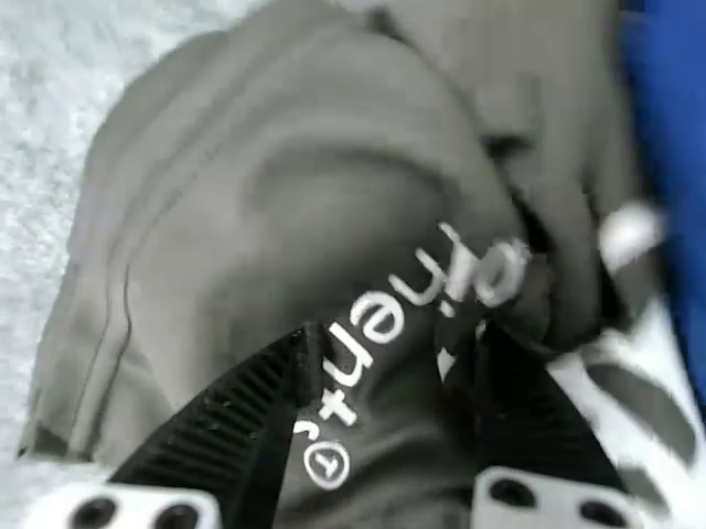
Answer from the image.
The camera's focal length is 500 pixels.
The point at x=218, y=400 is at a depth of 115 mm.
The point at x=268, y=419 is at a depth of 110 mm.
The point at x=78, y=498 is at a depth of 84 mm.
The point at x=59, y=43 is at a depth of 111 mm.
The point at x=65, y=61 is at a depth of 113 mm.
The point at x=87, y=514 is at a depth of 84 mm.
